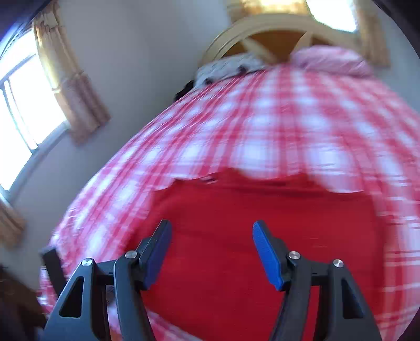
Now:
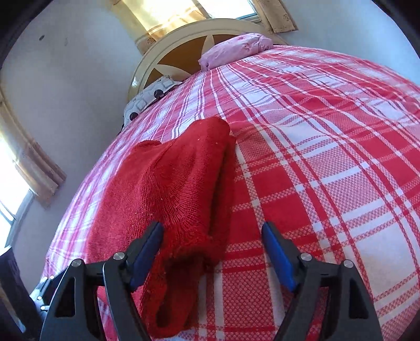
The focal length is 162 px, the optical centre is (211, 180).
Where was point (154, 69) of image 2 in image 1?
[239, 41]
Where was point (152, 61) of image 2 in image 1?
[240, 33]
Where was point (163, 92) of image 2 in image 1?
[249, 70]
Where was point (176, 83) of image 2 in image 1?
[265, 66]
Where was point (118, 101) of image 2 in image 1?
[189, 59]
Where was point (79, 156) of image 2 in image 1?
[130, 102]
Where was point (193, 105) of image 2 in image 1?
[318, 122]
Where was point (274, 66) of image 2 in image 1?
[389, 120]
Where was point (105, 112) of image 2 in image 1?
[171, 66]
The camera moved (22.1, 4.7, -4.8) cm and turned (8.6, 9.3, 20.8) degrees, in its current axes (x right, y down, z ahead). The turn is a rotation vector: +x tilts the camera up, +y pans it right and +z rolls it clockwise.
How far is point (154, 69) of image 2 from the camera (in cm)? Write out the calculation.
In image 1: (239, 41)
Lens distortion: too large to triangulate
Depth by eye ≈ 128.5 cm
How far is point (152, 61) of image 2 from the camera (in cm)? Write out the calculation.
In image 1: (240, 33)
Lens distortion: too large to triangulate
Depth by eye ≈ 121.9 cm
